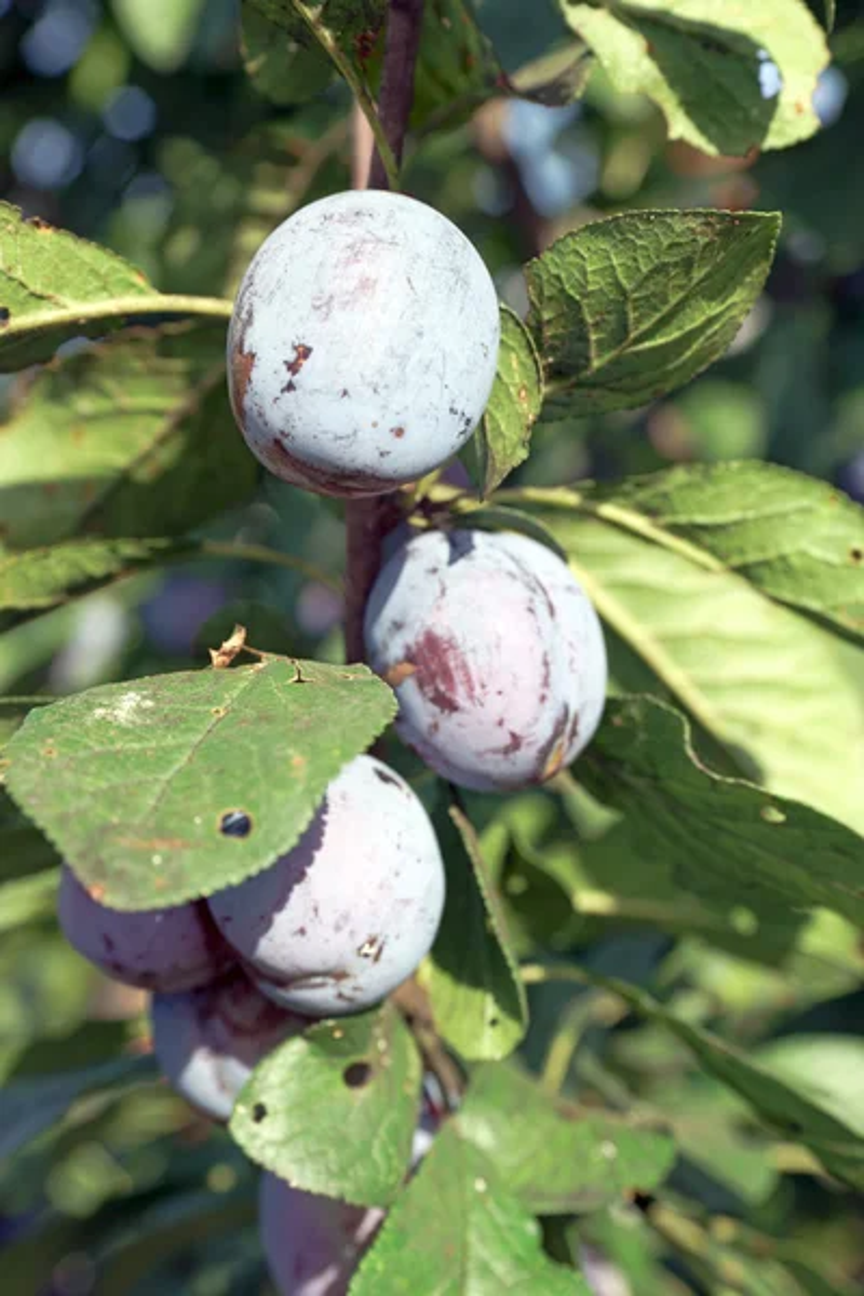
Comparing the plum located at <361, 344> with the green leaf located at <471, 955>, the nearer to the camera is the plum.
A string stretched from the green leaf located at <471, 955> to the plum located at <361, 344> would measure 4.6 inches.
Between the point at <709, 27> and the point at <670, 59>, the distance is 0.3 inches.
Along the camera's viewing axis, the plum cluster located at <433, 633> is 12.7 inches out.
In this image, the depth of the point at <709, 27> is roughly 14.1 inches.
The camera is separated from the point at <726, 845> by 14.0 inches.
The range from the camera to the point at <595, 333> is 12.6 inches.
